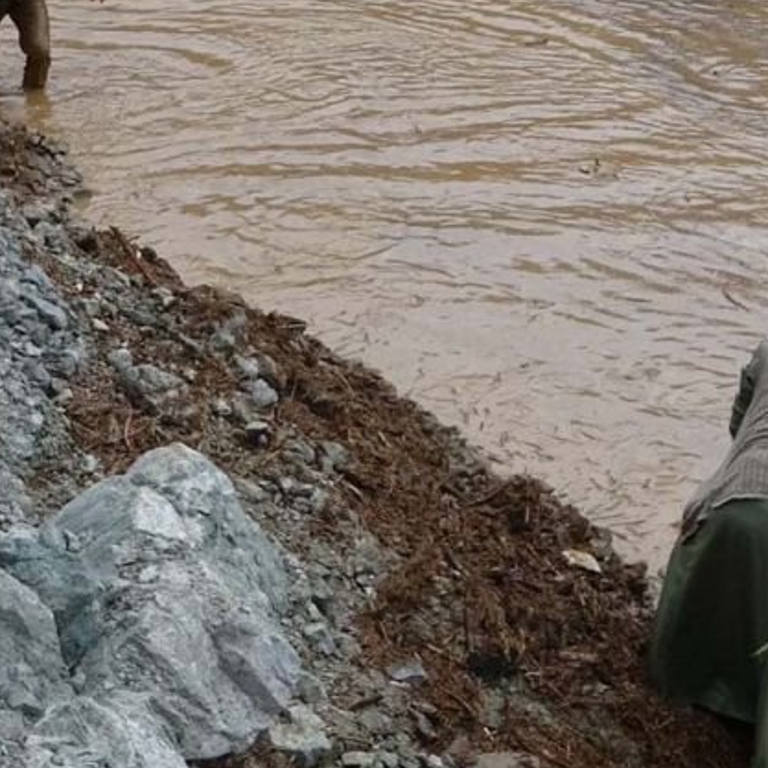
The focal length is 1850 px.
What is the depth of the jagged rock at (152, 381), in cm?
621.9
